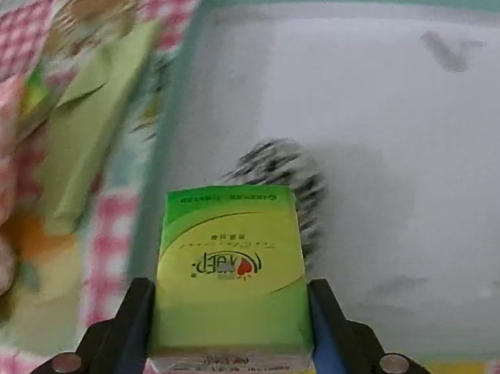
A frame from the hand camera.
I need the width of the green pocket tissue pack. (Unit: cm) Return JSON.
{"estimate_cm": 4.3}
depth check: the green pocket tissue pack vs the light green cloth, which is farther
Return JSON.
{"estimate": "light green cloth"}
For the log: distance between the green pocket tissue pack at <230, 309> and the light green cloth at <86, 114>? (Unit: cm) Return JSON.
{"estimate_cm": 23.9}
